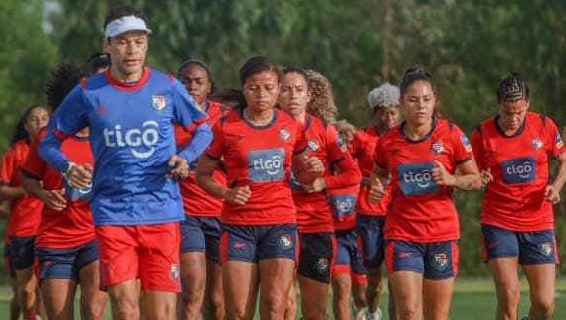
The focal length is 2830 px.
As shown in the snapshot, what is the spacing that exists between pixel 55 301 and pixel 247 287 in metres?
1.21

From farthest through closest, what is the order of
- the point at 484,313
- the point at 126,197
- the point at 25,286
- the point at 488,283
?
the point at 488,283 → the point at 484,313 → the point at 25,286 → the point at 126,197

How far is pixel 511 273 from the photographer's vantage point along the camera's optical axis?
19.6 m

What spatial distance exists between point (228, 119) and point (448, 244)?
1586mm

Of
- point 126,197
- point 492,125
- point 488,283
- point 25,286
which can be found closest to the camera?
point 126,197

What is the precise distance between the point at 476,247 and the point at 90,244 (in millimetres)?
57482

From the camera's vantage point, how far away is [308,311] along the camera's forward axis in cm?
1947

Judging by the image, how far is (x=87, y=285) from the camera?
17640 mm

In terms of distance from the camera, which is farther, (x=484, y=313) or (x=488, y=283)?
(x=488, y=283)

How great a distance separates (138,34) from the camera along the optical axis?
15577mm

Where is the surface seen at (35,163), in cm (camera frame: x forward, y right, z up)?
(1770, -155, -2)

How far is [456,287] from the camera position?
6164 centimetres

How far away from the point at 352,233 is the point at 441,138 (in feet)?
28.5

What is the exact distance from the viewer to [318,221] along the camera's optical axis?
19797 millimetres

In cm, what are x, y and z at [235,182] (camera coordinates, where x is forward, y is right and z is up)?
(1773, -30, -14)

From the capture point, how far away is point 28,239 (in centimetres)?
2442

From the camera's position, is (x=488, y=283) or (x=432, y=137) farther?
(x=488, y=283)

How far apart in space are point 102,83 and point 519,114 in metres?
4.79

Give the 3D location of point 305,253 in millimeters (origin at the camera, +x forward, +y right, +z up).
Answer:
(19198, 155, -635)

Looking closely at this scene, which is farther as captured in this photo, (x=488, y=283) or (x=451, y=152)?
(x=488, y=283)

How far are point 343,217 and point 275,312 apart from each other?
885 centimetres

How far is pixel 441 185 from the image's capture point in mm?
17668

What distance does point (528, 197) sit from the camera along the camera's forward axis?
1977cm
